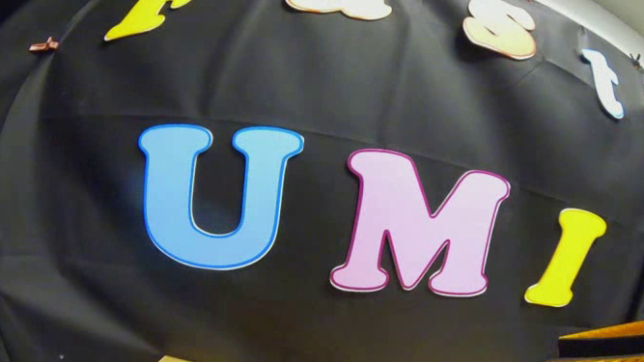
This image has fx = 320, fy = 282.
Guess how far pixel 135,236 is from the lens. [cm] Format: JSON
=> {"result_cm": 57.7}
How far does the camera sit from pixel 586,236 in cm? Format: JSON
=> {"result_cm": 57.0}
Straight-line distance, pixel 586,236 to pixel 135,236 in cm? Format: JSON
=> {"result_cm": 108.2}
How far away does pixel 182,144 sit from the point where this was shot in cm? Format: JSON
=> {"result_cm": 57.9}
